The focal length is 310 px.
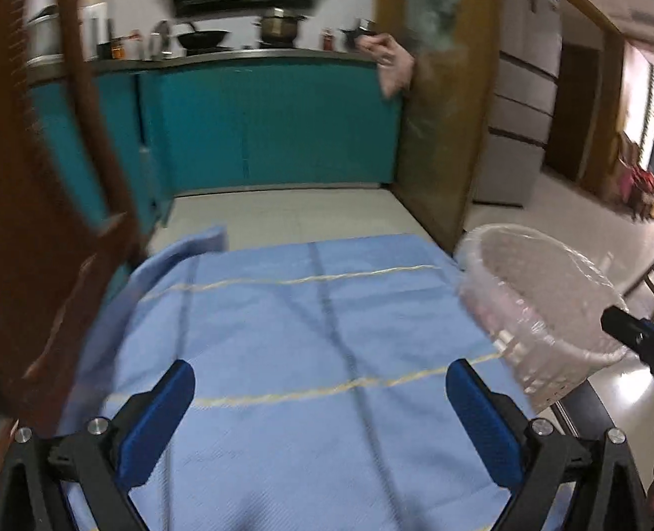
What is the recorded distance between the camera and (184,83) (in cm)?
122.9

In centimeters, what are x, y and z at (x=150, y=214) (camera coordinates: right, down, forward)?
(-78.9, -23.4, 120.5)

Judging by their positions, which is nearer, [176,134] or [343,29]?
[176,134]

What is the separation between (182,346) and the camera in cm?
26.0

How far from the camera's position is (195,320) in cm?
28.8

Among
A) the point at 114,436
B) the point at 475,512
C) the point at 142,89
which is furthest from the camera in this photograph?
the point at 142,89

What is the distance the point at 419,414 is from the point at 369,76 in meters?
1.622

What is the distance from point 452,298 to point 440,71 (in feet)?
4.166

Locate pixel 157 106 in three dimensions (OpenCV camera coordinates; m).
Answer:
(-0.809, -0.781, 1.180)

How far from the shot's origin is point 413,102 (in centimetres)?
141.7

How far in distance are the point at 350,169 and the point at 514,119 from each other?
3.559 ft

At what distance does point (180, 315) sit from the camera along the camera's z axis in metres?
0.293

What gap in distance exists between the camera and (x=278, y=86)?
135.2cm

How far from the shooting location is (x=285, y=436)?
20.0cm

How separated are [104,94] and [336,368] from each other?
3.486ft

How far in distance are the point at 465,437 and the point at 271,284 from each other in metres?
0.250

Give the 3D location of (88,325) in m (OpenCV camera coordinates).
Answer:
(-0.210, 0.051, 0.207)

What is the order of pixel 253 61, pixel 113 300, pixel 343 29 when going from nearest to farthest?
pixel 113 300 → pixel 253 61 → pixel 343 29

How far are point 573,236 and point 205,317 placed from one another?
7.592ft

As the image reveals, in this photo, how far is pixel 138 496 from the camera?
0.140 m

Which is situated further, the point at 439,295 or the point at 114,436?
the point at 439,295

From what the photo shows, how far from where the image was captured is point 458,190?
114.6 centimetres
